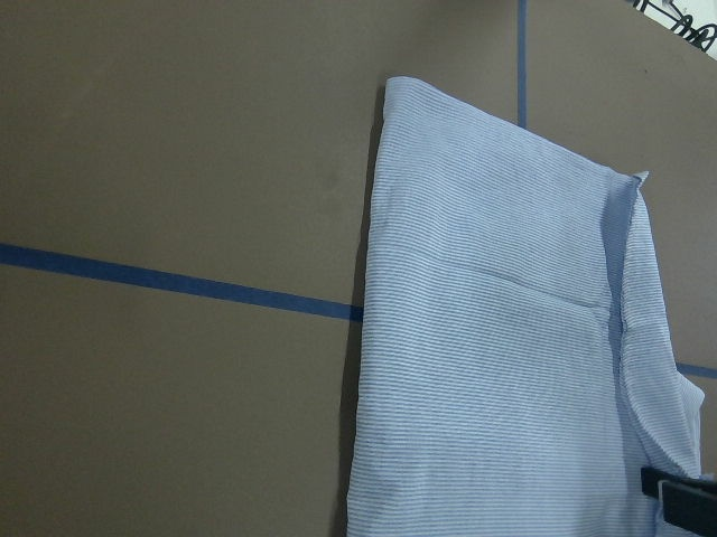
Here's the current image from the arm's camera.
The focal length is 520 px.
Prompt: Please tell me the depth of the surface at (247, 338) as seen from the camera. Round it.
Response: 0.29 metres

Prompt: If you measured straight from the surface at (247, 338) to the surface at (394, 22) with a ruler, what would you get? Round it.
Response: 0.25 metres

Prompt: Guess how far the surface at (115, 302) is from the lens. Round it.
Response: 0.26 metres

